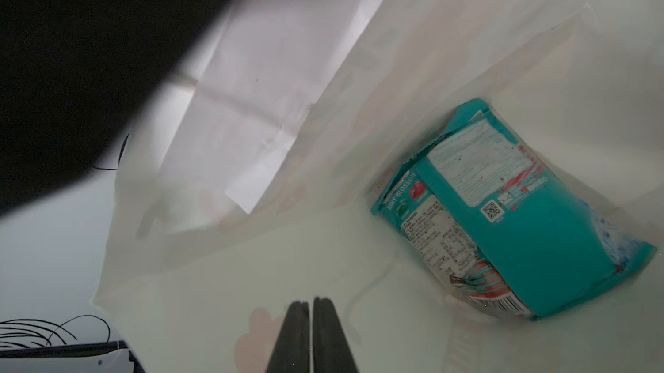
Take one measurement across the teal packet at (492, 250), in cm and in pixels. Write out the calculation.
True size ~ 10.3 cm
Edges: (455, 294), (556, 177)
Apparent size = sqrt((556 - 455)**2 + (294 - 177)**2) = 155 px
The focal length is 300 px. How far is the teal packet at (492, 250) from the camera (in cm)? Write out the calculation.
Depth = focal length * true size / apparent size = 300 * 10.3 / 155 = 19.9 cm
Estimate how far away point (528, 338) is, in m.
0.186
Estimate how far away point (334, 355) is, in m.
0.069
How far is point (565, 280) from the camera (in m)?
0.187
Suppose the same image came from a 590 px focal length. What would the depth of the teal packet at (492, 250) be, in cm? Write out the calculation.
Depth = focal length * true size / apparent size = 590 * 10.3 / 155 = 39.2 cm
